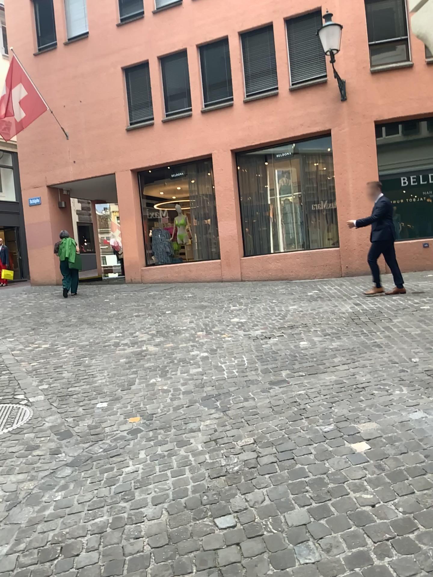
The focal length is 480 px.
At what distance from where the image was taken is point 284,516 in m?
2.12

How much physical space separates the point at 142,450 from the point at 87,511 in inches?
23.9

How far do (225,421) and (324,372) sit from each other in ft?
3.90

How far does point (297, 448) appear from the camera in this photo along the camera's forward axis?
2.68 m

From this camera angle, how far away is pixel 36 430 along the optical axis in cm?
351

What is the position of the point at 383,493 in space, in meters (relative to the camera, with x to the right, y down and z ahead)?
(0.76, 0.95, 2.17)

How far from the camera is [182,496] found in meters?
2.40

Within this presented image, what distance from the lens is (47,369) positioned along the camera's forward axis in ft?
16.4

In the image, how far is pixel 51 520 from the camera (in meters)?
2.38

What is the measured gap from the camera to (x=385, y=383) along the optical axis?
3533 mm

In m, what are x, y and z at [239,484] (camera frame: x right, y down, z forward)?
(0.12, 1.02, 2.41)

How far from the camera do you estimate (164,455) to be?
2.87m

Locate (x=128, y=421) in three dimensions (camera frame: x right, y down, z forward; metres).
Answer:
(-0.63, 1.02, 3.50)

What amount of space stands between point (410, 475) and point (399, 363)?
6.17ft

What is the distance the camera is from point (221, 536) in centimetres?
206

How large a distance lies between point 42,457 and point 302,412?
1706mm
